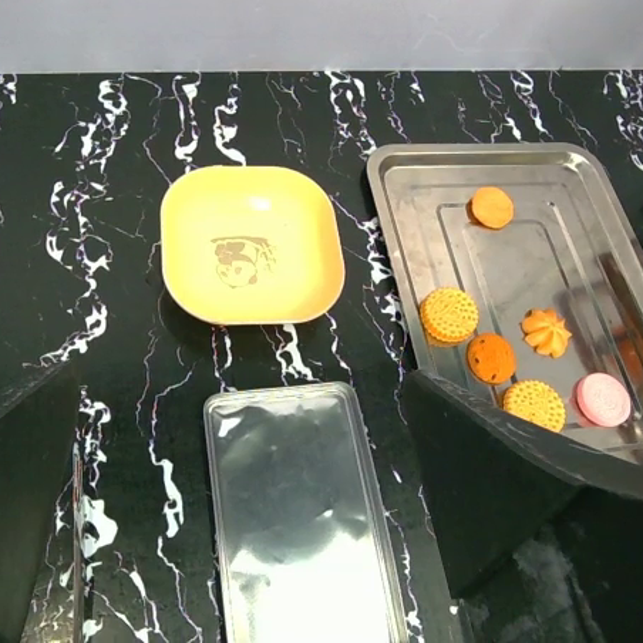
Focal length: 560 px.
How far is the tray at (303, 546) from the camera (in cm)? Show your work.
Real span ≈ 12.2 cm
Opposite edges: (216, 527), (383, 510)
Span in pixels = sqrt((383 - 216)^2 + (527 - 510)^2) = 168 px
Depth = focal length * real span / span in pixels = 560 * 12.2 / 168 = 40.7 cm
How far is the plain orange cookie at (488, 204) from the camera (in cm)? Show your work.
Real span ≈ 4.2 cm
Opposite edges: (476, 192), (507, 223)
Span in pixels = sqrt((507 - 476)^2 + (223 - 192)^2) = 44 px
Depth = focal length * real span / span in pixels = 560 * 4.2 / 44 = 53.5 cm
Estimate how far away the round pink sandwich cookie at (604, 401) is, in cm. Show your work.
Real span ≈ 4.5 cm
Opposite edges: (582, 379), (623, 420)
Span in pixels = sqrt((623 - 582)^2 + (420 - 379)^2) = 58 px
Depth = focal length * real span / span in pixels = 560 * 4.5 / 58 = 43.4 cm
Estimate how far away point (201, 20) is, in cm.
50.8
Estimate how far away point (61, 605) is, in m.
0.352
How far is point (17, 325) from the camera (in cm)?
42.3
